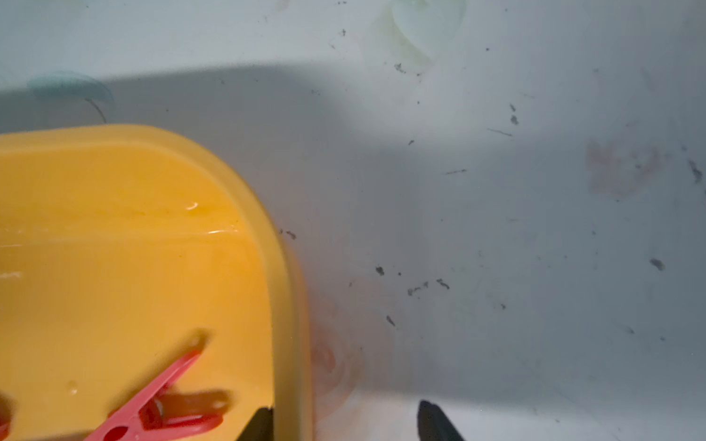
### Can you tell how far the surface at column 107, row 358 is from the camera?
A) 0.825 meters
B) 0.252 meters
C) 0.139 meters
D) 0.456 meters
C

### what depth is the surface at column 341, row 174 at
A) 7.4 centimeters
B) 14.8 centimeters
B

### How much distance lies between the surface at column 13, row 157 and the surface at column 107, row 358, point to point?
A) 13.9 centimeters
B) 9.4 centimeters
B

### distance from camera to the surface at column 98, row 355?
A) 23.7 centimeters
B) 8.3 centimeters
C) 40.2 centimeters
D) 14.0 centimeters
D

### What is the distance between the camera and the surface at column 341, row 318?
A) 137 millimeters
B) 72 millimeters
A

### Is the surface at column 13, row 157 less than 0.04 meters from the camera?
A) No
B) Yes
A

